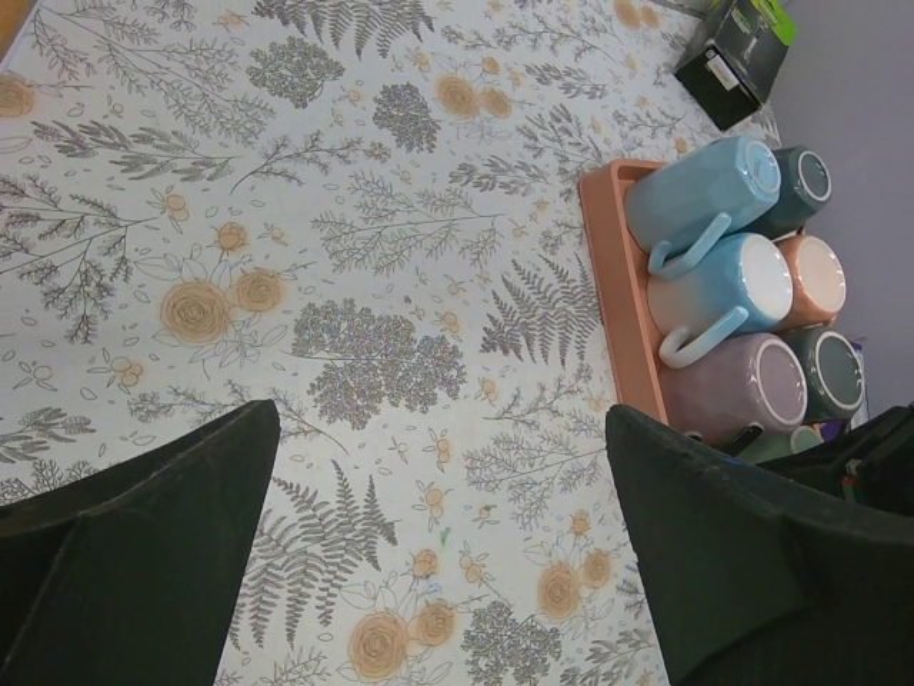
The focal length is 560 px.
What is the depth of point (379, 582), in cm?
36.1
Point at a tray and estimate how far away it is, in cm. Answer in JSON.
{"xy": [620, 263], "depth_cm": 49.0}
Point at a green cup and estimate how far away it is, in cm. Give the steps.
Pixel: (826, 356)
Edges: (814, 326), (839, 417)
Span in pixels = √((839 - 814)² + (417 - 326)²) = 94 px
Actual span ≈ 8.0 cm
Distance = focal length × actual span / span in pixels = 560 × 8.0 / 94 = 47.7 cm
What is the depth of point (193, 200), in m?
0.36
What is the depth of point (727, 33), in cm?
62.1
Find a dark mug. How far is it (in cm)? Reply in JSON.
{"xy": [804, 177], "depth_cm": 48.0}
